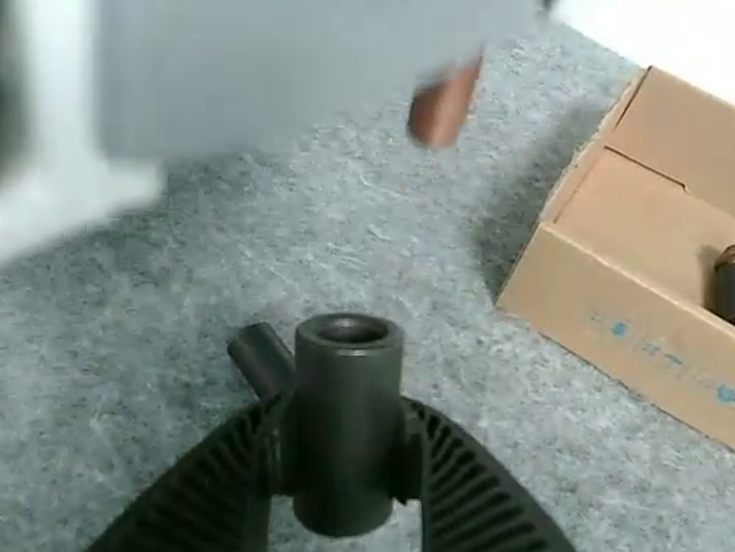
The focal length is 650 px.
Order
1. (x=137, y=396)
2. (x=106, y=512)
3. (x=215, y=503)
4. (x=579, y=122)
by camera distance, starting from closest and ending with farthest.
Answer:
(x=215, y=503), (x=106, y=512), (x=137, y=396), (x=579, y=122)

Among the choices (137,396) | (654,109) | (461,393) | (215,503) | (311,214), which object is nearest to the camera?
(215,503)

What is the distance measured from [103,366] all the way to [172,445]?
38 mm

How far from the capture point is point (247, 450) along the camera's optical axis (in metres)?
0.102

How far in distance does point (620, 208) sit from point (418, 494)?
266 millimetres

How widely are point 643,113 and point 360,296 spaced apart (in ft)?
0.628

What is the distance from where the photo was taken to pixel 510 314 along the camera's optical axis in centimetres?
27.1

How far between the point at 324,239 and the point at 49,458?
13.2 cm

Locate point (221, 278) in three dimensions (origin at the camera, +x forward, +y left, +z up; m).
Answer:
(0.255, 0.057, -0.001)

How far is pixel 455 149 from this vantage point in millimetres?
340

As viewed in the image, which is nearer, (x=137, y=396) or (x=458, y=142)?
(x=137, y=396)

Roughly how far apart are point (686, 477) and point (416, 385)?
105 mm

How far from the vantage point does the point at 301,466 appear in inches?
4.28

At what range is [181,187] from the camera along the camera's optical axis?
28.3 centimetres

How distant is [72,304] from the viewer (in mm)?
235

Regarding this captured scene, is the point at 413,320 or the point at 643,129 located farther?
the point at 643,129

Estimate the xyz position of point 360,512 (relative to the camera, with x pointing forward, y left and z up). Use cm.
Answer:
(10.7, 0.1, -3.9)

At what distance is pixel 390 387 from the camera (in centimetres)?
10.6

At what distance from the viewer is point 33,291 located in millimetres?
236

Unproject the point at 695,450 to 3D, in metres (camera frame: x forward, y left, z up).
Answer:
(0.247, -0.126, -0.067)

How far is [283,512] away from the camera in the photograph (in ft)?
0.659

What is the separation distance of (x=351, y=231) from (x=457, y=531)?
20.5 centimetres
